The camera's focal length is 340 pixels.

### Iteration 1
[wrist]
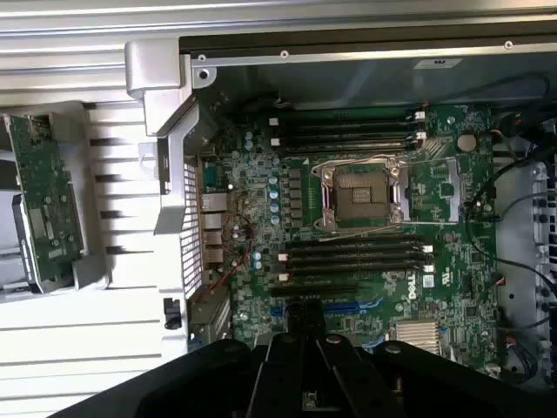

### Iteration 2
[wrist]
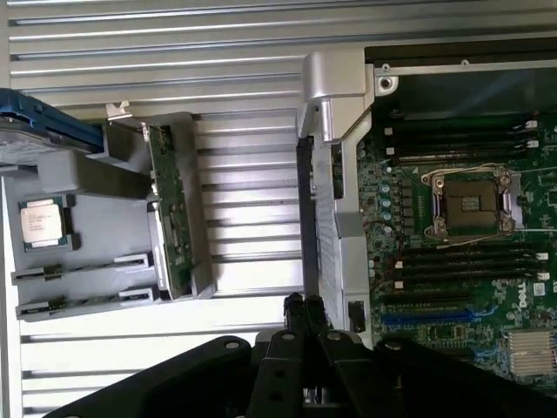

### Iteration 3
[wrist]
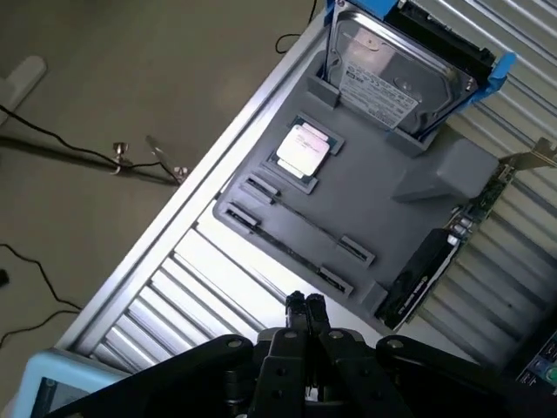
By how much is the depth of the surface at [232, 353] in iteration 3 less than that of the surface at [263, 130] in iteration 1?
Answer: 0.260m

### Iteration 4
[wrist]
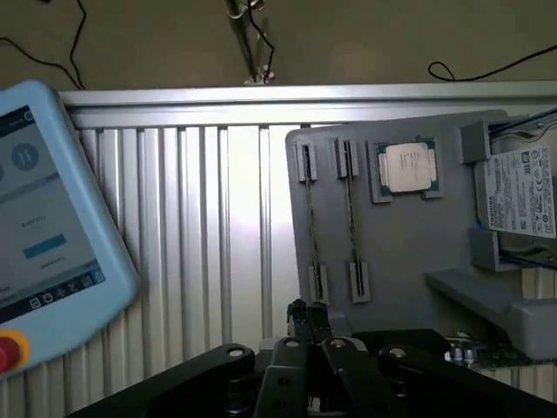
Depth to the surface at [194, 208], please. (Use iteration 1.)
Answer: approx. 0.311m
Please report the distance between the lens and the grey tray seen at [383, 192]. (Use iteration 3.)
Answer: approx. 0.334m
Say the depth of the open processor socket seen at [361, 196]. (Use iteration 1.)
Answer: approx. 0.359m
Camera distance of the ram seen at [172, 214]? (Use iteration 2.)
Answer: approx. 0.320m
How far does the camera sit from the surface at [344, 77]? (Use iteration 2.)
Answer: approx. 0.217m
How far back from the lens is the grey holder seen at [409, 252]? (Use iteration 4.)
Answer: approx. 0.311m
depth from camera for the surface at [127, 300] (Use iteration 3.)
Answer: approx. 0.363m
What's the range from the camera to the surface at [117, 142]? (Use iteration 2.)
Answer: approx. 0.357m
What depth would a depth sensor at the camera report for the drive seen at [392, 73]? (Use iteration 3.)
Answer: approx. 0.229m
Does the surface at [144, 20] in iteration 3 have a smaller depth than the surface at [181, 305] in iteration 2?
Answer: no
